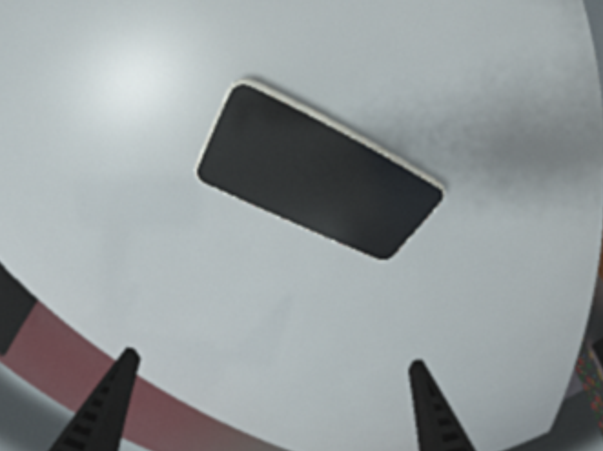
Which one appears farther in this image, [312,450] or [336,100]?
[312,450]

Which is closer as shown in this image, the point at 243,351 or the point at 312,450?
the point at 243,351

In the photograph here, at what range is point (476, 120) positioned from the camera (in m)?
0.178

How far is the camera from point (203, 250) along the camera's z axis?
245 mm

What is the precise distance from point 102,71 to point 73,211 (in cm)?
12.3

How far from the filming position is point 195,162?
200 mm

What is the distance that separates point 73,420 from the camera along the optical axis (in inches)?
3.13

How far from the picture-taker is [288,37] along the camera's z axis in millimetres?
154

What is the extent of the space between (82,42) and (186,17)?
0.071 metres

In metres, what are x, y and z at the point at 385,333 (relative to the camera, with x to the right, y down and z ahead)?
(0.082, 0.107, 0.309)

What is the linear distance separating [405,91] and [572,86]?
12.6 centimetres

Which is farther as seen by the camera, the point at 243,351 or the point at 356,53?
the point at 243,351

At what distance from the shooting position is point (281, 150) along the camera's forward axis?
186 millimetres

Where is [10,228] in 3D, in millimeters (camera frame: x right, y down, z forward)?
(-288, 9, 242)

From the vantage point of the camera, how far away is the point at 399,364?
0.350 meters

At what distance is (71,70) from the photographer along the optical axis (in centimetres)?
15.9

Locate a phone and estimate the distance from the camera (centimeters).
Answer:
(314, 171), 19.4 centimeters

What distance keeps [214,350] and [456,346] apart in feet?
0.873
